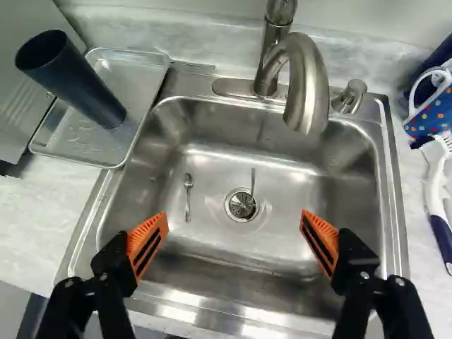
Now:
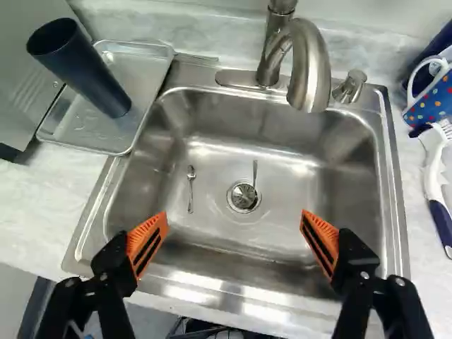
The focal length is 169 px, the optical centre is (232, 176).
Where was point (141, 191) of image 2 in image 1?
[137, 202]
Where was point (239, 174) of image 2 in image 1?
[237, 182]
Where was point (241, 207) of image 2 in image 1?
[240, 217]
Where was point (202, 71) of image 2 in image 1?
[198, 80]
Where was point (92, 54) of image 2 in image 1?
[83, 66]
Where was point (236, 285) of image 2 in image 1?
[232, 305]
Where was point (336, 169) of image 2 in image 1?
[336, 179]
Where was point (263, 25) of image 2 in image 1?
[260, 34]
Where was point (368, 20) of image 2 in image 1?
[368, 28]
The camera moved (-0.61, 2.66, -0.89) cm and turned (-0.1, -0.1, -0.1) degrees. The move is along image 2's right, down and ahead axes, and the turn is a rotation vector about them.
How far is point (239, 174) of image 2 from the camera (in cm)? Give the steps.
Same point in image 1: (237, 182)
Lens distortion: small
With the camera's turn undone = (237, 182) rotated by (0.1, 0.1, 0.1) degrees = (237, 182)
Shift in y = 182 - 174 = 8 px, too small to triangulate
Depth by eye ≈ 56.4 cm
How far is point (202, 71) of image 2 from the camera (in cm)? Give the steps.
Same point in image 1: (198, 80)
Lens distortion: small
With the camera's turn undone = (198, 80) rotated by (0.1, 0.1, 0.1) degrees = (198, 80)
Shift in y = 80 - 71 = 9 px, too small to triangulate
Depth by eye ≈ 44.5 cm
